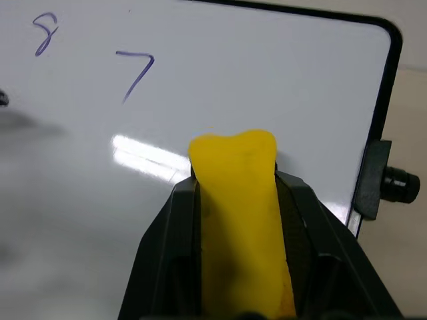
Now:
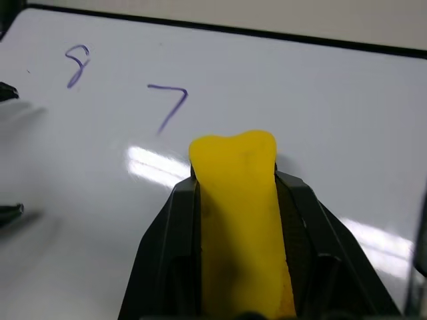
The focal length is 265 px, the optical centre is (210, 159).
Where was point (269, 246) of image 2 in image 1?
moved
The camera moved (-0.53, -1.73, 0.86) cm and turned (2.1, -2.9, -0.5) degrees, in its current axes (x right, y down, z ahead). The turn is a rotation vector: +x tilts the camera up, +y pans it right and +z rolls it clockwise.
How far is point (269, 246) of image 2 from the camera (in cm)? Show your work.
Match in image 1: it moved, so can't triangulate
Depth ≈ 8.6 cm
